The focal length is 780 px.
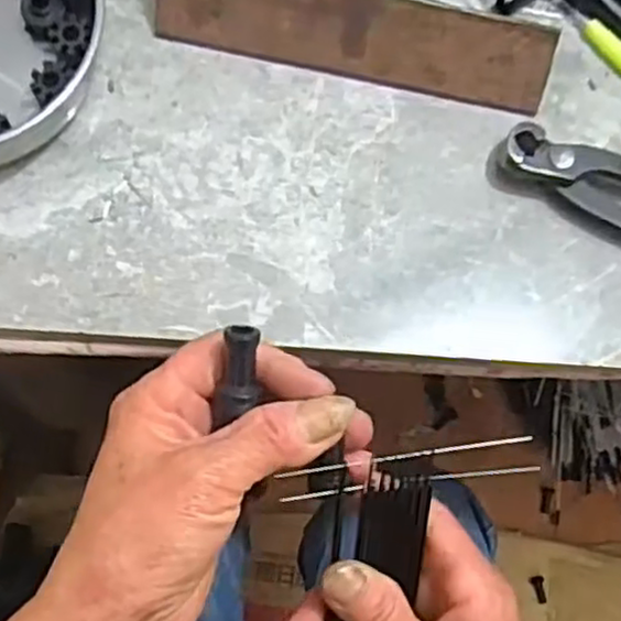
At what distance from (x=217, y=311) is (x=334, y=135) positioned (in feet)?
0.34

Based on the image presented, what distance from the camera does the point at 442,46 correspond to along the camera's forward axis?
0.40 m

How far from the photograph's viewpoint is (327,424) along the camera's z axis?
282 mm

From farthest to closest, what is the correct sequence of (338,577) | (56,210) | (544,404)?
(544,404), (56,210), (338,577)

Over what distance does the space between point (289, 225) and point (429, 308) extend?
0.245ft

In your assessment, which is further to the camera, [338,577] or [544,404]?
[544,404]

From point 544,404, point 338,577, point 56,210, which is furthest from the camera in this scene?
point 544,404

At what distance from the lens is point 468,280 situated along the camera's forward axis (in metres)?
0.37

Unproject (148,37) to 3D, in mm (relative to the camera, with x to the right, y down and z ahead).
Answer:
(-75, -121, 398)

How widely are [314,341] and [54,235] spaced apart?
12.2 cm

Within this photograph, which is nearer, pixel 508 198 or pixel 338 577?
pixel 338 577

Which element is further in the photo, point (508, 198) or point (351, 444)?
point (508, 198)

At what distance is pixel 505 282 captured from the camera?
14.81 inches

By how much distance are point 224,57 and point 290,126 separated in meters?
0.04

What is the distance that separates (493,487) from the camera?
3.862ft

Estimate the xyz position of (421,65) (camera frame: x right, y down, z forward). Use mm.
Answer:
(52, -110, 399)

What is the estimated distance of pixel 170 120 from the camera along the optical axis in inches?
15.10

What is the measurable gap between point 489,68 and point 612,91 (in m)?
0.07

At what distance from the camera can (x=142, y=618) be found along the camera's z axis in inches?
9.86

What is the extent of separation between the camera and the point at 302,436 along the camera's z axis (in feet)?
0.92

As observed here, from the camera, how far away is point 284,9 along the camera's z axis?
39.1 centimetres

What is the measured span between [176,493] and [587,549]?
105.0 cm

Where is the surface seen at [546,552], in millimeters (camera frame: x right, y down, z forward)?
(360, 367, 1141)
